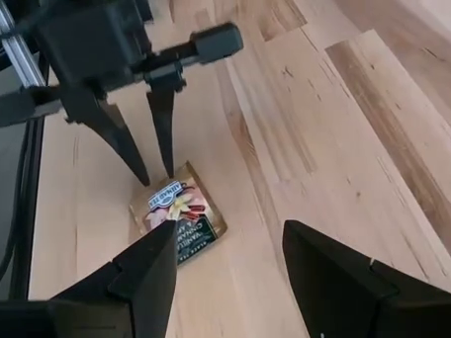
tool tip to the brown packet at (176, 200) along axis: 14.3 centimeters
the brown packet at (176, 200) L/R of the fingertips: left
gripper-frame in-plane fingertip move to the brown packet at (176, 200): left: 3.5 centimeters, then down: 5.5 centimeters
